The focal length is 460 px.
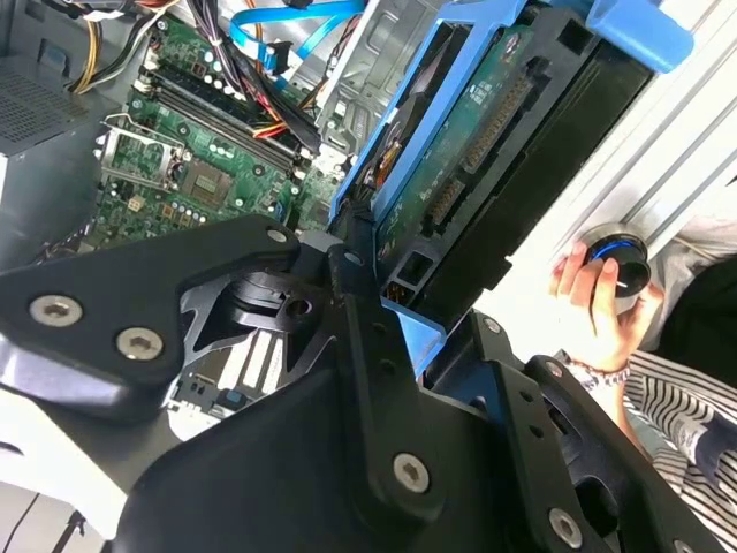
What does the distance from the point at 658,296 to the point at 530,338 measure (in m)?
0.144

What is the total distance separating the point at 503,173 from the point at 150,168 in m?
0.413

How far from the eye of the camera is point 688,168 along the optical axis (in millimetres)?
438

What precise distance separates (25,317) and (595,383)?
0.560 metres

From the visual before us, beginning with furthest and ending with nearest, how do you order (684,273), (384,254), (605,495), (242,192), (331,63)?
(684,273), (242,192), (331,63), (384,254), (605,495)

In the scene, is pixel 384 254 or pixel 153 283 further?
pixel 384 254

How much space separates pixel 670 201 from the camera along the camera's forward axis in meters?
0.456

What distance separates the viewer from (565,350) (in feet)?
1.748

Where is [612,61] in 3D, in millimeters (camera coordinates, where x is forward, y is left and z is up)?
(89, -48, 42)

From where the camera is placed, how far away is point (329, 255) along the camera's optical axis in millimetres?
119

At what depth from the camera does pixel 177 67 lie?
0.386m

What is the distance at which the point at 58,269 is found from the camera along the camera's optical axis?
7.0 centimetres

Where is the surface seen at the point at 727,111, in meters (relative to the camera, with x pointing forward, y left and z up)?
(0.409, -0.327, 0.148)

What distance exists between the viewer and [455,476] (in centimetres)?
7.4

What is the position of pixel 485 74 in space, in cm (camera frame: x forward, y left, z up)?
(11.1, -2.9, 4.9)

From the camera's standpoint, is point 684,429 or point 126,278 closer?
point 126,278

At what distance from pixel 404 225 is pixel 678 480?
77.1cm

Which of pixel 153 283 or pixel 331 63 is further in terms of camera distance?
pixel 331 63

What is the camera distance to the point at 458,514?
67 mm

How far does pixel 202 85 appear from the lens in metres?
0.385

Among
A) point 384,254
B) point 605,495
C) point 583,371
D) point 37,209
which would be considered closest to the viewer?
point 605,495

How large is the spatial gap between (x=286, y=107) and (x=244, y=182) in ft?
0.400

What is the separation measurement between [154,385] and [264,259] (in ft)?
0.146
